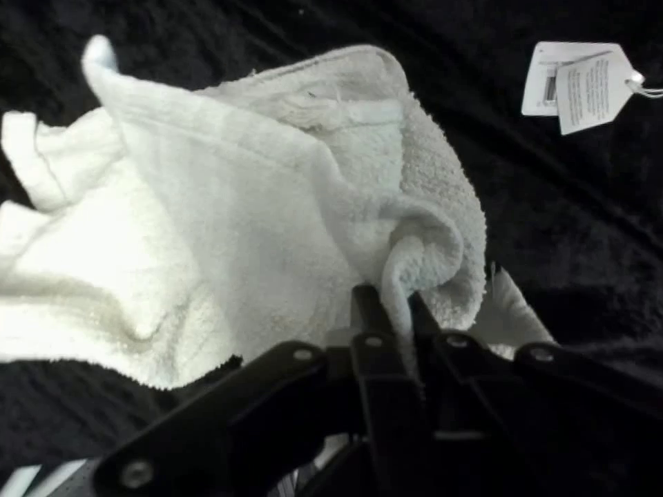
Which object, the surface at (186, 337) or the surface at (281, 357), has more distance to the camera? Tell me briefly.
Looks like the surface at (186, 337).

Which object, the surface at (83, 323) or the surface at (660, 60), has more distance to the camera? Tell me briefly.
Looks like the surface at (660, 60).

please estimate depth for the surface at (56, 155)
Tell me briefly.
Around 22.2 cm.

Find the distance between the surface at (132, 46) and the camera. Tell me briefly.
About 22.0 cm.

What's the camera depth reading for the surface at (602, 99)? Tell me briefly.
It's roughly 25.0 cm from the lens.

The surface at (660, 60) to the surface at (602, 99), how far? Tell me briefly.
I'd say 2.8 cm.

